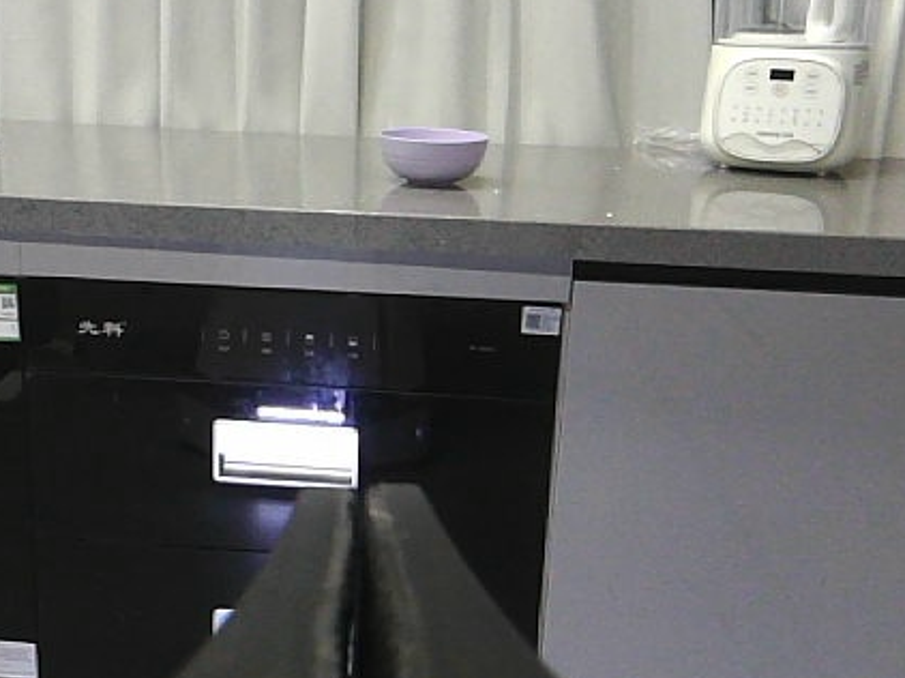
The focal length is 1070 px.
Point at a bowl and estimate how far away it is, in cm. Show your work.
Location: (423, 155)
Endpoints: (384, 156), (481, 156)
Size in the image = 481 - 384 = 97 px
Real size ≈ 11.1 cm
Depth = focal length × real size / size in the image = 1070 × 11.1 / 97 = 122.4 cm
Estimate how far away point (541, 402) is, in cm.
115.0
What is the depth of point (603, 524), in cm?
118.1
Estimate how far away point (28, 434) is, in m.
1.21
